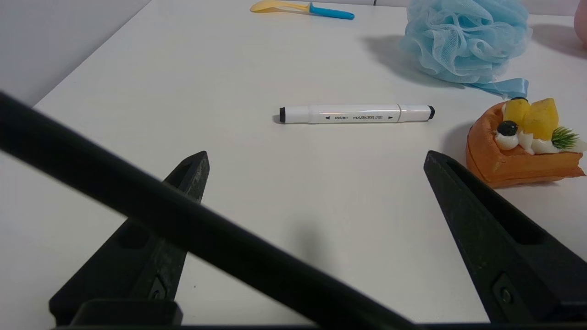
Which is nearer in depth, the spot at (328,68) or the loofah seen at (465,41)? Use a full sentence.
Comparing how far the spot at (328,68) and the loofah seen at (465,41) are from the camera, the nearer is the loofah seen at (465,41).
